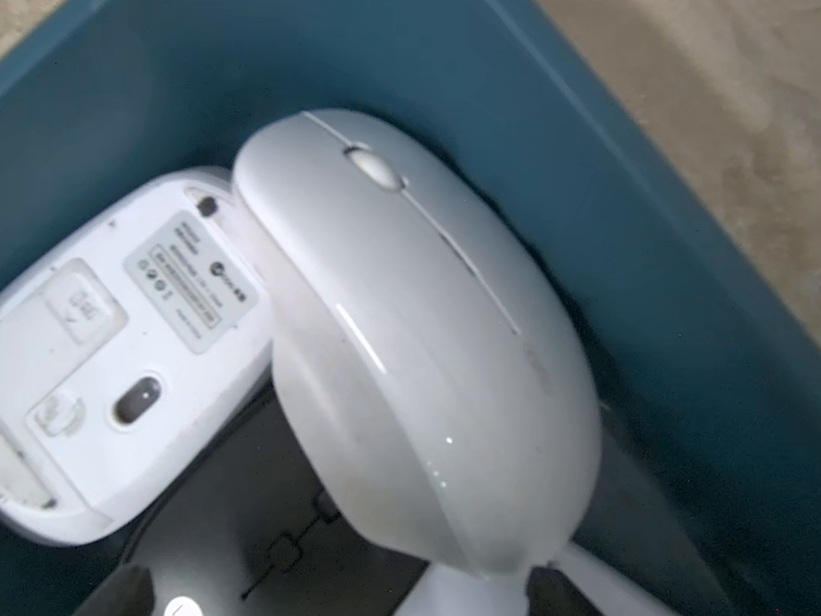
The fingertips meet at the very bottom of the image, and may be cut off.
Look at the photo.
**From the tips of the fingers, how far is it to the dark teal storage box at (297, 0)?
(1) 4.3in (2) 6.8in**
(1)

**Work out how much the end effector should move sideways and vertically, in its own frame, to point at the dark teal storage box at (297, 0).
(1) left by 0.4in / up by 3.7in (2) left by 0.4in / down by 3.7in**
(1)

